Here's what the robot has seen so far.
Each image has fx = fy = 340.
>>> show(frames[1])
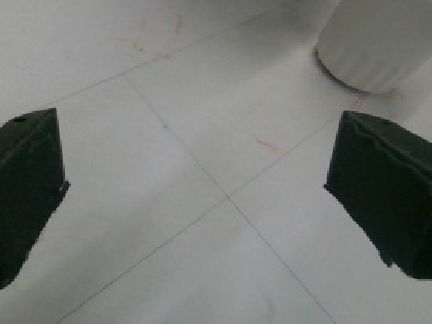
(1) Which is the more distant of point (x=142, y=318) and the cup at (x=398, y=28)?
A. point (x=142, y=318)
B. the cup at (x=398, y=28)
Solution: B
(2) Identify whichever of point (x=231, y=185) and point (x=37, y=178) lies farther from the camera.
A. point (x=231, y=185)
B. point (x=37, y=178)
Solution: A
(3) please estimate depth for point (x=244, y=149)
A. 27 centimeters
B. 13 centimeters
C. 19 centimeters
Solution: C
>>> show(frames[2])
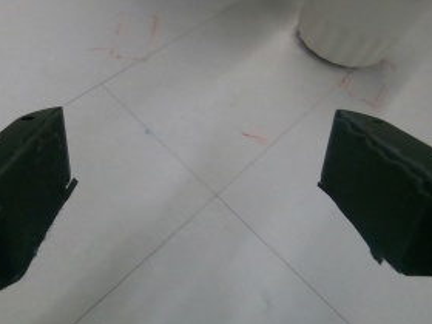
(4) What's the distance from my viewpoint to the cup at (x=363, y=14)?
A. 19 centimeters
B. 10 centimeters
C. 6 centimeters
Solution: A
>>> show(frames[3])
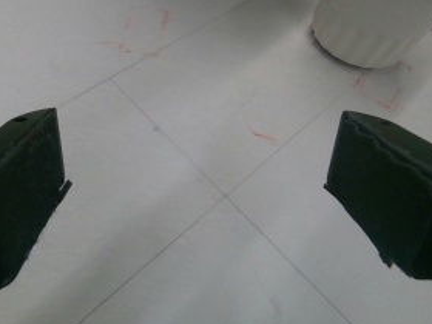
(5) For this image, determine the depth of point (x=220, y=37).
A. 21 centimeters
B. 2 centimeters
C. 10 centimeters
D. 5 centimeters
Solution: A
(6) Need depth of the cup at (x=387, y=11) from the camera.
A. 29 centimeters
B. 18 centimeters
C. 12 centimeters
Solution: B
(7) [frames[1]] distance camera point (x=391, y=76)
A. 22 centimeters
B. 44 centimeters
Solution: A
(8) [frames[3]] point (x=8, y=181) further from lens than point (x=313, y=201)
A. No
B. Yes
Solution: A
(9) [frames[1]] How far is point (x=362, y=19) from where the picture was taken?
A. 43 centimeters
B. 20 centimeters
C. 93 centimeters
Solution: B
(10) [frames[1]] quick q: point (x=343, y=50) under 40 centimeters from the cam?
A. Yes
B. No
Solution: A
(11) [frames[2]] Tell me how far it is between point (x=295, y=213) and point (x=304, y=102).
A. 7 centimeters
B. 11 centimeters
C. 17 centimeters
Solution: A
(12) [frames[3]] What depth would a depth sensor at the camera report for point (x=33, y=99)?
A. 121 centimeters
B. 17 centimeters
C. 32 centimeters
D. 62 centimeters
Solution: B
